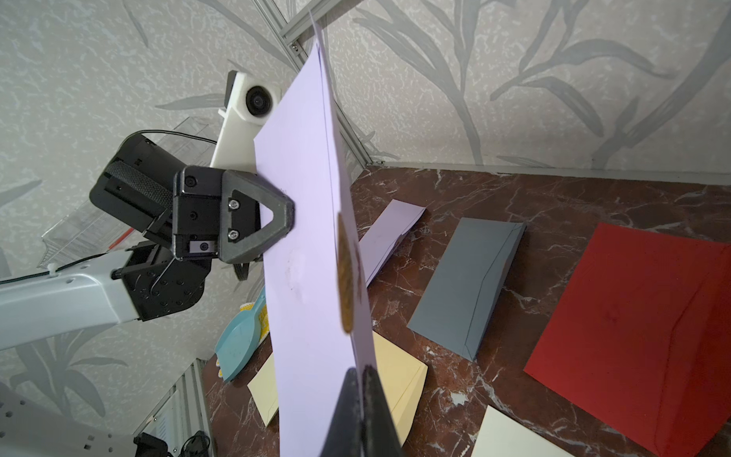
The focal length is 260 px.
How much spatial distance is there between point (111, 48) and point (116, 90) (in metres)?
0.072

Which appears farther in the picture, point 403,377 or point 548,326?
point 403,377

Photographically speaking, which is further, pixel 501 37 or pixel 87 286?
pixel 501 37

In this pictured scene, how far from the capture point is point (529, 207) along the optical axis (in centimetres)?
44.6

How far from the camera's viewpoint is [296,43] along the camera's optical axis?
670 mm

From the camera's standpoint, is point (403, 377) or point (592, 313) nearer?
point (592, 313)

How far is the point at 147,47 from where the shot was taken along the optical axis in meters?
0.528

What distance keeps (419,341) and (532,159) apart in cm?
38.2

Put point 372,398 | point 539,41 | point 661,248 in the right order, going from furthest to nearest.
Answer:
1. point 539,41
2. point 661,248
3. point 372,398

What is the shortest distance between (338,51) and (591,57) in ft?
1.576

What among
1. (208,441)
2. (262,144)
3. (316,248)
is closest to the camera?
(316,248)

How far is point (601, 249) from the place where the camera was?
0.350 meters

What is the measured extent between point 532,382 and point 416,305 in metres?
0.181

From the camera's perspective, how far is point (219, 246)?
0.653 ft

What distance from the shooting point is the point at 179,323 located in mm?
660

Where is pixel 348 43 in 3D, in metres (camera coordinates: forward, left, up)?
(0.579, 0.039, 0.378)

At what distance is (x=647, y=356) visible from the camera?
271mm

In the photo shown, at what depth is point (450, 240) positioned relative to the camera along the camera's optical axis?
492 mm

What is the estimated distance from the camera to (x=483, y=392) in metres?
0.325

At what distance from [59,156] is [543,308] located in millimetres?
850

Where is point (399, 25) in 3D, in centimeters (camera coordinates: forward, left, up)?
(47.9, -6.1, 34.3)

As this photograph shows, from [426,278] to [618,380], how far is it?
0.253 meters

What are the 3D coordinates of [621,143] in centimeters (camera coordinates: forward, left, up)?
(40.0, -37.8, 11.8)
